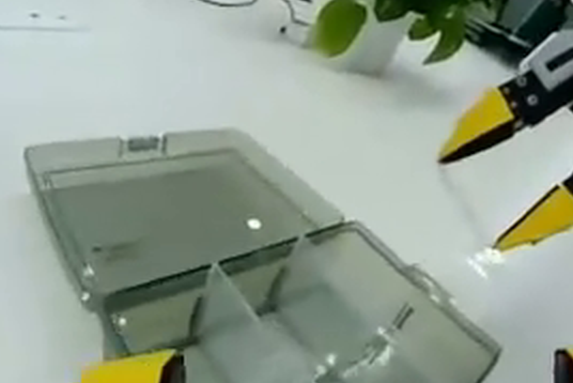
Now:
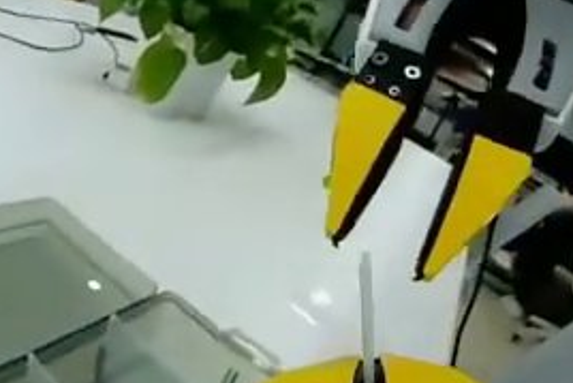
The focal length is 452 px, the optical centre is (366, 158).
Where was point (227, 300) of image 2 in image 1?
[404, 243]
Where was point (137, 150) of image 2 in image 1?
[317, 99]
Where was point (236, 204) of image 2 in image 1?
[413, 156]
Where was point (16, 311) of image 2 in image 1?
[196, 227]
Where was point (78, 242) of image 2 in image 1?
[263, 171]
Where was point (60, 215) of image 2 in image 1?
[248, 145]
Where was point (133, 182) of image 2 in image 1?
[314, 127]
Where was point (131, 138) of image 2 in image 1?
[311, 87]
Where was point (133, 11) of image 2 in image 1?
out of view
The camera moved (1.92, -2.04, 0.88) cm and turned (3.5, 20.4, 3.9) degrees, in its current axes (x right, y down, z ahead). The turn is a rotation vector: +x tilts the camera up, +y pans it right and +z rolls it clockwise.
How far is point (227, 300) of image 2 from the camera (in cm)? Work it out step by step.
Same point in image 1: (404, 243)
Lens distortion: too large to triangulate
Estimated depth ≈ 32.7 cm
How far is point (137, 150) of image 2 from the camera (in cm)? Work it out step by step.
Same point in image 1: (317, 99)
Lens distortion: too large to triangulate
Estimated depth ≈ 47.3 cm
